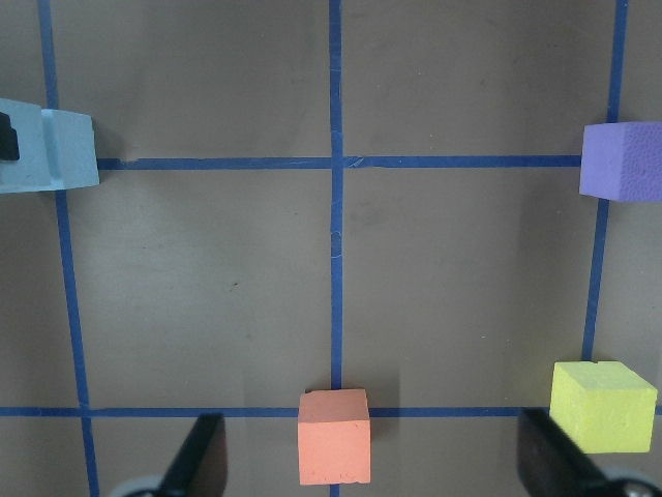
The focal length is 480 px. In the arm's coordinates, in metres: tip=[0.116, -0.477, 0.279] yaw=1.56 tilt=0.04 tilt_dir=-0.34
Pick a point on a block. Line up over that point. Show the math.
Block: pixel (603, 404)
Where the gripper would land: (351, 271)
Error right in the image ≈ 0.207 m
Error up in the image ≈ -0.105 m
Image right, in the arm's axes = (cos(yaw), sin(yaw)) = (cos(1.56), sin(1.56)) = (0.011, 1.000)
Image up, in the arm's axes = (-sin(yaw), cos(yaw)) = (-1.000, 0.011)
Move = error right × image right + error up × image up = 0.207 × (0.011, 1.000) + (-0.105) × (-1.000, 0.011) = (0.107, 0.206) m
Target = tip + move = (0.116, -0.477) + (0.107, 0.206) = (0.223, -0.271) m
Distance to move = √(0.107² + 0.206²) = 0.232 m
Lined up before the move (within 0.02 m)? 0.232 ≥ 0.02, so no
